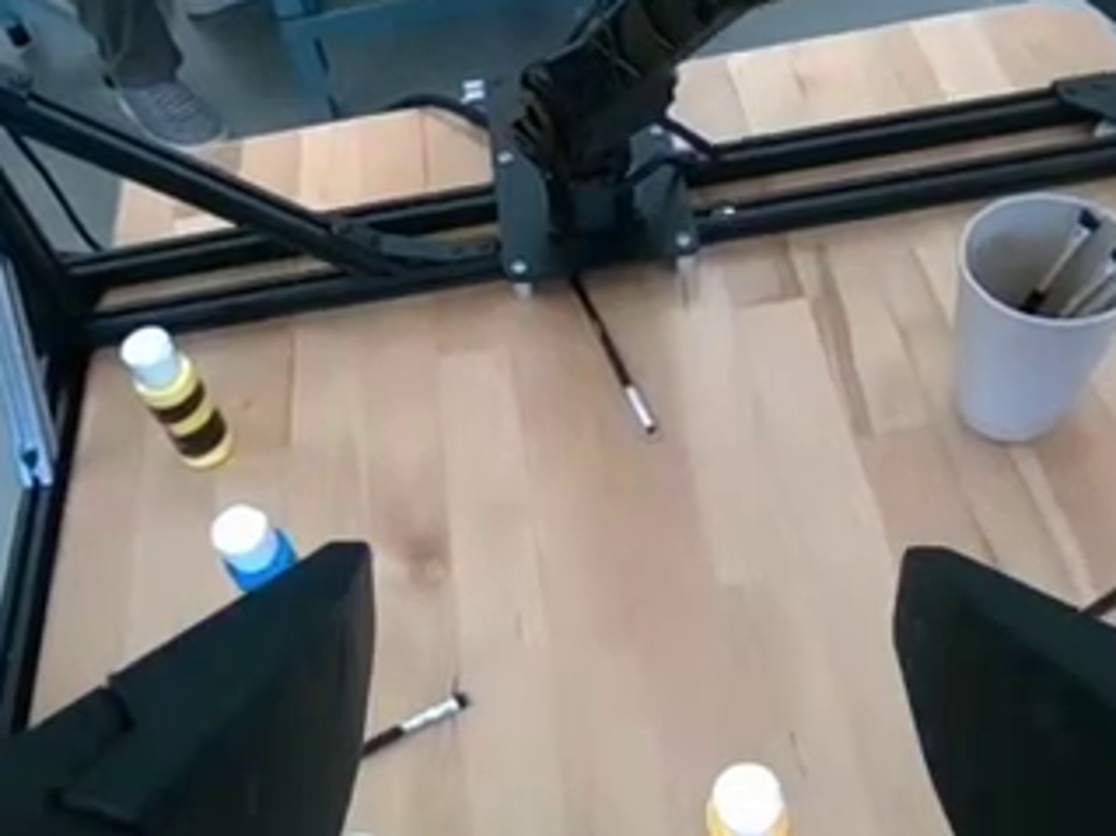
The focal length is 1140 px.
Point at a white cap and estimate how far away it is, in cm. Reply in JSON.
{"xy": [743, 795], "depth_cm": 44.2}
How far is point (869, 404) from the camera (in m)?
0.662
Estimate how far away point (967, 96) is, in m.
0.804
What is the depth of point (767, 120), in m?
0.817
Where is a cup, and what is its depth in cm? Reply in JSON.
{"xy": [1030, 355], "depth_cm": 55.7}
